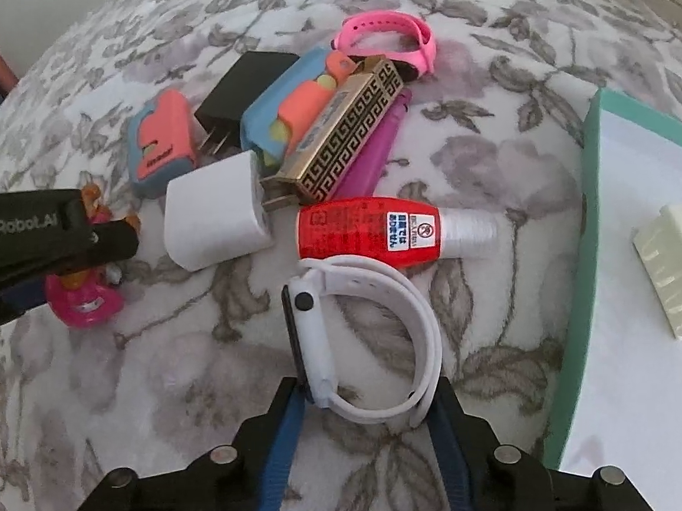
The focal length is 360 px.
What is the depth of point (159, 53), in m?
0.218
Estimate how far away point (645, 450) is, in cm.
10.2
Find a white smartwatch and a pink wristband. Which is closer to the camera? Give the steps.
White smartwatch: pixel (336, 276), depth ≈ 12.8 cm
Pink wristband: pixel (382, 21), depth ≈ 18.3 cm
Compare the depths: 12.8 < 18.3
Closer to the camera: white smartwatch
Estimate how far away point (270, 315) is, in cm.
14.4
